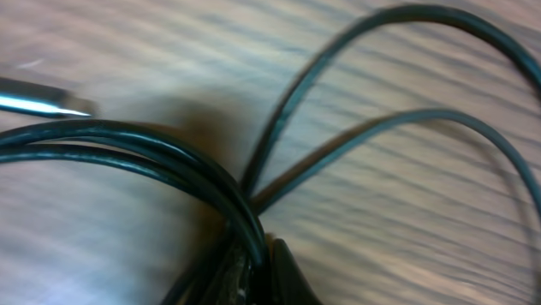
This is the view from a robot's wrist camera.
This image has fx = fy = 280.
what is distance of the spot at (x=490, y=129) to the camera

Approx. 4.7 inches.

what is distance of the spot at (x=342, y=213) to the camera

Approx. 4.2 inches.

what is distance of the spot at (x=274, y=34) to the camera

Approx. 3.9 inches.

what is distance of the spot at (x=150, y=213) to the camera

Approx. 3.6 inches.

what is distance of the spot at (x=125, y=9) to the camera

Approx. 3.5 inches.

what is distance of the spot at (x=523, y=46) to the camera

Approx. 4.7 inches.

